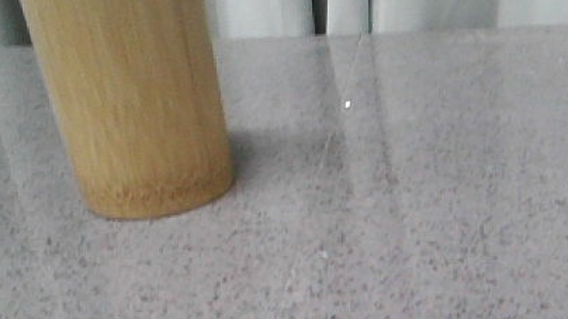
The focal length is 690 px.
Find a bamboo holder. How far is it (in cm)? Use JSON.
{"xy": [121, 65], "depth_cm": 29.5}
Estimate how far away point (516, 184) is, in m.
0.349
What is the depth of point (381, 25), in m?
0.643
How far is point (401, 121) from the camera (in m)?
0.439
